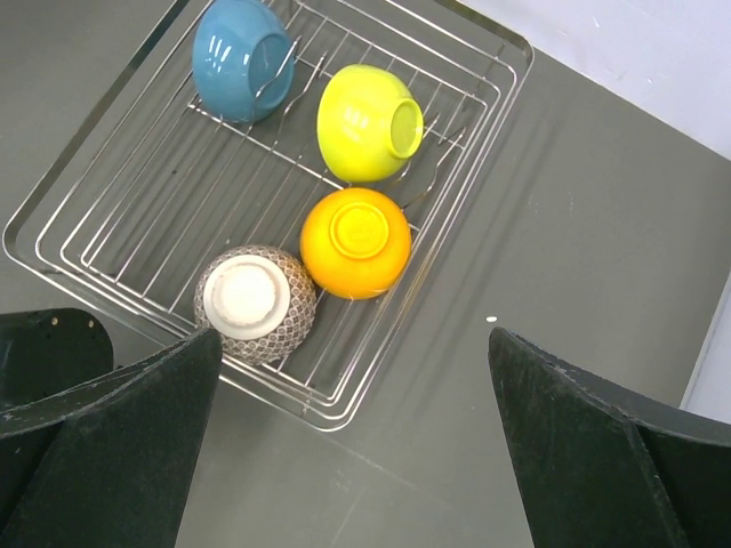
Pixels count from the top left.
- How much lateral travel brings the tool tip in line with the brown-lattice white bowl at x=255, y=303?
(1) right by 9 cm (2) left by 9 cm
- (2) left by 9 cm
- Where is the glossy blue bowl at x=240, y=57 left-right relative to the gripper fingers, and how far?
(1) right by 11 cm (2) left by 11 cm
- (2) left by 11 cm
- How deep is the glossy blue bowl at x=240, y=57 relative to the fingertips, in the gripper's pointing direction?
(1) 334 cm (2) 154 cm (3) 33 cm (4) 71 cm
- (3) 33 cm
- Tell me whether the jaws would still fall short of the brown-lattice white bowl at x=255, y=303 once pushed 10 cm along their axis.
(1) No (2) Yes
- (2) Yes
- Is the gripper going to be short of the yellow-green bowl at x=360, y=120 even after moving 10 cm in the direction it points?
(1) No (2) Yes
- (2) Yes
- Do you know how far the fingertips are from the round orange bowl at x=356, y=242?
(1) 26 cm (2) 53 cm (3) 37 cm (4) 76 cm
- (1) 26 cm
